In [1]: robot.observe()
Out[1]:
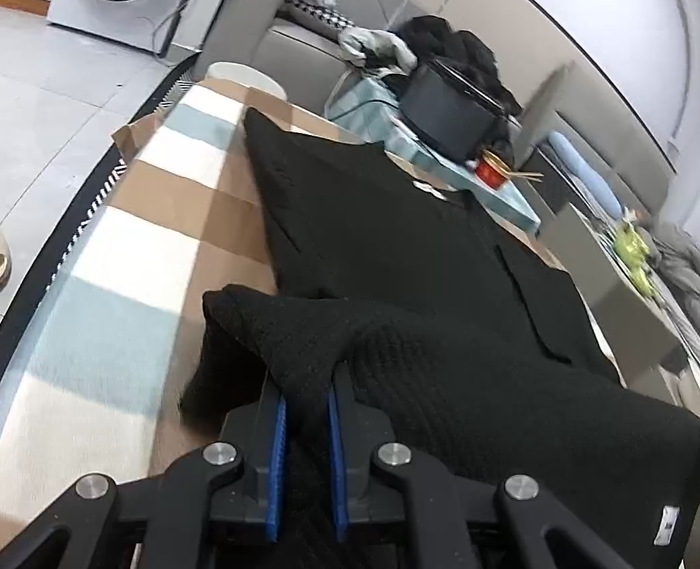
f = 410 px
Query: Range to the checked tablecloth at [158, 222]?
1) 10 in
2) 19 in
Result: 1
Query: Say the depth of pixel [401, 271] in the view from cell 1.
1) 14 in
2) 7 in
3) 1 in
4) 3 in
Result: 1
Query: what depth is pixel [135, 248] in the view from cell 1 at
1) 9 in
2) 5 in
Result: 1
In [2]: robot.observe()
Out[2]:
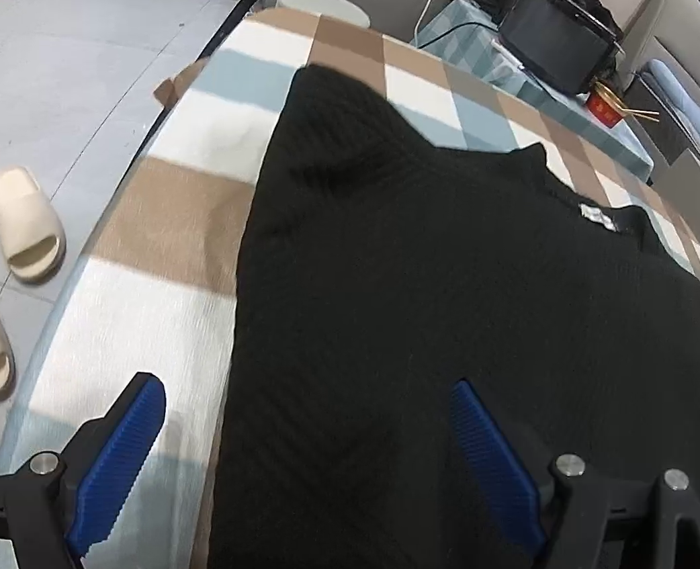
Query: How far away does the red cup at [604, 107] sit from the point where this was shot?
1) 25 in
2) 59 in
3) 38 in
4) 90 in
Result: 3
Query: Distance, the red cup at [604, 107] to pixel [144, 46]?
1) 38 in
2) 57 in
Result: 2
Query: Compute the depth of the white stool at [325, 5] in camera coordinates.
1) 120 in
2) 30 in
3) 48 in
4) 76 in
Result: 3
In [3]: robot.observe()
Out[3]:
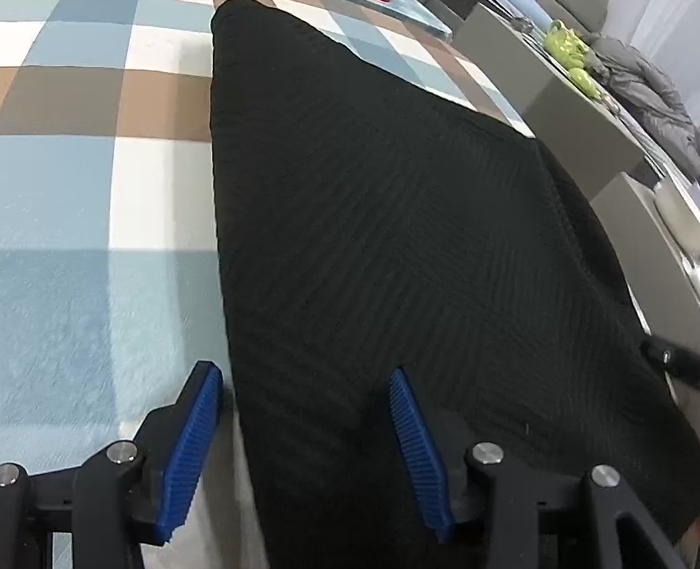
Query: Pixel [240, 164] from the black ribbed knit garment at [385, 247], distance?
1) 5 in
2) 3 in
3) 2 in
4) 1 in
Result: 2
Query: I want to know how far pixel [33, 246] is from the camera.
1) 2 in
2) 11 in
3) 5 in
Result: 3
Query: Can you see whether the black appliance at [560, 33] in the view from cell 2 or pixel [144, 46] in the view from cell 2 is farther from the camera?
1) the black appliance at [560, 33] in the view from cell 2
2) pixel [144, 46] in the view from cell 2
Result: 2
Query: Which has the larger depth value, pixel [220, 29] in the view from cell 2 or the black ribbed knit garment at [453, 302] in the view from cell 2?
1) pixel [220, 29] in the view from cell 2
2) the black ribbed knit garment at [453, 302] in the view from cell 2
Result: 1
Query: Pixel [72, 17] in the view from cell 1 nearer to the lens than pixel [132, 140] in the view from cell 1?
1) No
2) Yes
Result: 1
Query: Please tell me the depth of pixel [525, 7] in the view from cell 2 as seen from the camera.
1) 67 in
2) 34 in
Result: 2
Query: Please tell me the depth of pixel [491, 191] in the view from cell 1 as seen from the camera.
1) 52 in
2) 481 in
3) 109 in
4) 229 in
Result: 1
